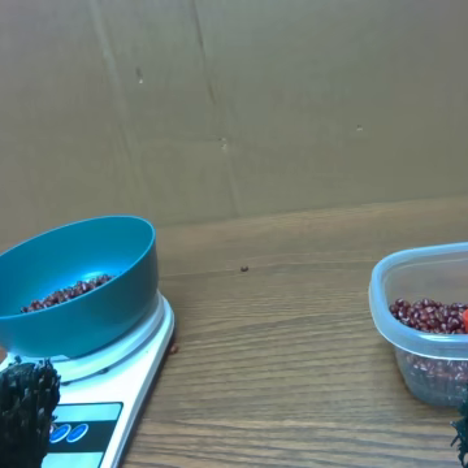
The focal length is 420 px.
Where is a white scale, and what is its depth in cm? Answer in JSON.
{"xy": [107, 378], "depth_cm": 34.1}
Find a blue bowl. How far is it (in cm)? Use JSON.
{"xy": [102, 246], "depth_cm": 44.9}
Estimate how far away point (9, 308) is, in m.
0.40
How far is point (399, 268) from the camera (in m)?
0.34
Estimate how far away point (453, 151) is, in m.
0.57
